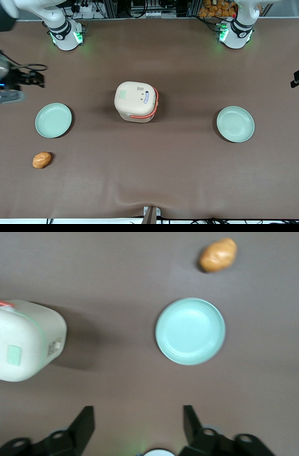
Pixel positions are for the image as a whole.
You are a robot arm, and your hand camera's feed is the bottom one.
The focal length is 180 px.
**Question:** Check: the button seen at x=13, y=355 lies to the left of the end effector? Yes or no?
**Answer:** Yes

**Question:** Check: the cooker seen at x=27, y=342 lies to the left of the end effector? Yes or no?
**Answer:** Yes

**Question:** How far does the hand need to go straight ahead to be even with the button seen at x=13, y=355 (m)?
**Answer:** 0.228 meters

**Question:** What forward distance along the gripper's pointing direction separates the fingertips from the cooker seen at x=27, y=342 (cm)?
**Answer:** 22.9 centimeters

